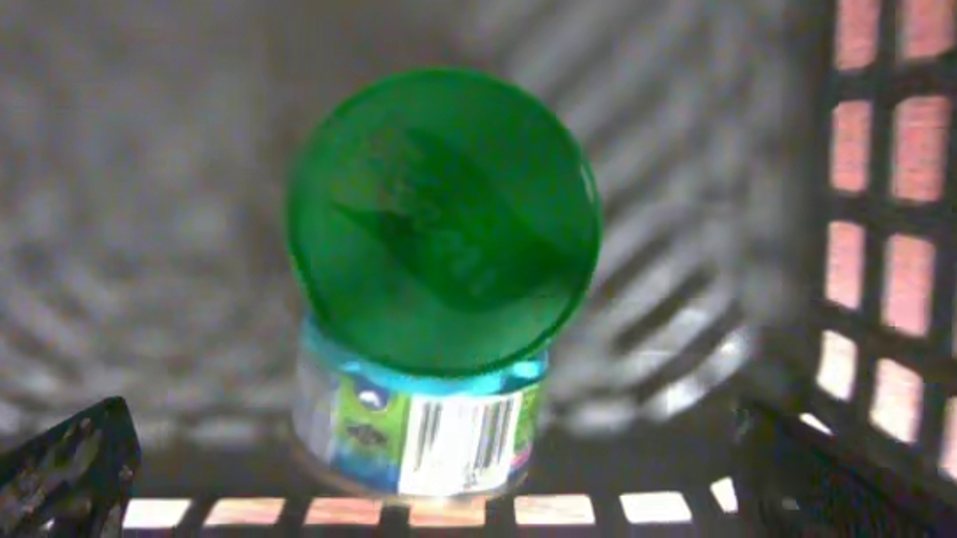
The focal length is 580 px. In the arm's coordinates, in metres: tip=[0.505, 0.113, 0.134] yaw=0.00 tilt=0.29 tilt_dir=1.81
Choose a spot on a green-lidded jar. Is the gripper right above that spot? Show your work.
Green-lidded jar: at (444, 221)
Where the gripper would land: (448, 354)
Offset right in the image ≈ -0.001 m
Offset up in the image ≈ 0.029 m
Image right, in the arm's axes = (cos(yaw), sin(yaw)) = (cos(0.00), sin(0.00)) = (1.000, 0.000)
Image up, in the arm's axes = (-sin(yaw), cos(yaw)) = (0.000, 1.000)
Move = offset right × image right + offset up × image up = -0.001 × (1.000, 0.000) + 0.029 × (0.000, 1.000) = (-0.001, 0.029) m
Goal = tip + move = (0.505, 0.113) + (-0.001, 0.029) = (0.504, 0.142) m
Length of the move = √((-0.001)² + 0.029²) = 0.029 m
Lined up (within 0.02 m)? 0.029 ≥ 0.02, so no
